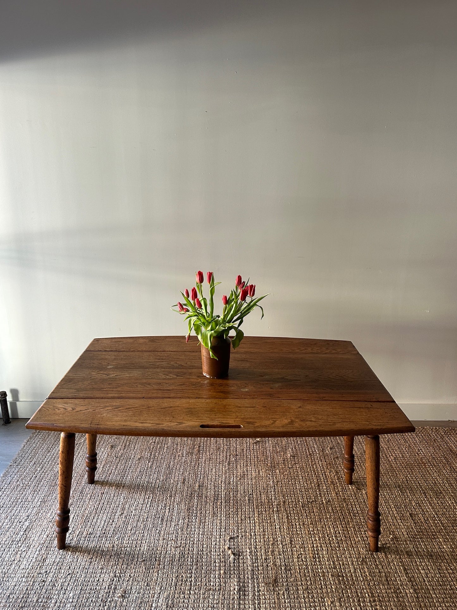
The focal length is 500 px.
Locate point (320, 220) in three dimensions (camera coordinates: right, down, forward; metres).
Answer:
(0.50, -0.45, 2.71)

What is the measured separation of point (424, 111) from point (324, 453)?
72.0 inches

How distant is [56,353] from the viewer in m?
2.91

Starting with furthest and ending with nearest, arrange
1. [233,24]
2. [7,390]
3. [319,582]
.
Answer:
1. [7,390]
2. [233,24]
3. [319,582]

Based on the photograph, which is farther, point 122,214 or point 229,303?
point 122,214

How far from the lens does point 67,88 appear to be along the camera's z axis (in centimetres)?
254

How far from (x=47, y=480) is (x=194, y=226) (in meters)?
1.46

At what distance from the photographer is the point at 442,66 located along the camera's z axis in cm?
251

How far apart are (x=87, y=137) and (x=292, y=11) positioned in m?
1.19

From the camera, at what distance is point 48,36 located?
8.13ft

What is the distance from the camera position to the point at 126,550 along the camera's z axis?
6.34 feet

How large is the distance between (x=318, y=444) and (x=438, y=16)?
7.33 ft

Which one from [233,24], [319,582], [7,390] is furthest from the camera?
[7,390]

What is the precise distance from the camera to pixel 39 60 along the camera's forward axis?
2.51 metres

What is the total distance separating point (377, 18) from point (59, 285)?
84.5 inches

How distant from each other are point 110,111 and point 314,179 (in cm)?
111

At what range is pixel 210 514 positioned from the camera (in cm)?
213

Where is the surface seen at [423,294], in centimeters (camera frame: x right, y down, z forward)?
(109, -6, 281)

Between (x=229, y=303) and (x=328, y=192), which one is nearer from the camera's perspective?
(x=229, y=303)

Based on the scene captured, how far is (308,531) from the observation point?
2.05 meters

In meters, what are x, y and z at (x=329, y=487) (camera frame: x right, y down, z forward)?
(0.46, 0.84, 2.32)

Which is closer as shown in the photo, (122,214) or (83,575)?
(83,575)

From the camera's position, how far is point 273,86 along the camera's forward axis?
253cm
